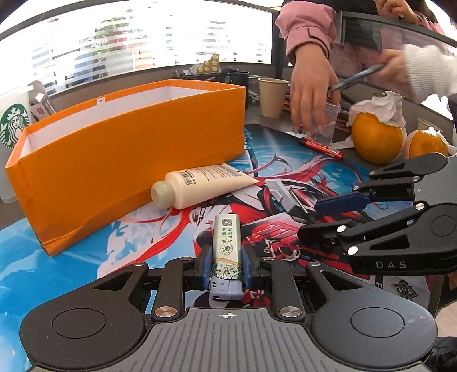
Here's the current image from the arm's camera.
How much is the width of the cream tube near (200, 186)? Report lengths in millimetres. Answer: 36 millimetres
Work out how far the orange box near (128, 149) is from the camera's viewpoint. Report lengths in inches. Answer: 7 inches
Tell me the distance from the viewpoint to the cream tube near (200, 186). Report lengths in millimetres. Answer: 210 millimetres
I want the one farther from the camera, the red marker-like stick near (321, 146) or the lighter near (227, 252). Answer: the red marker-like stick
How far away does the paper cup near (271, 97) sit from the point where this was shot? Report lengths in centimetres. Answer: 47 centimetres
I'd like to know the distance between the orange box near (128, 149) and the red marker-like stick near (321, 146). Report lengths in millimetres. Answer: 296 millimetres
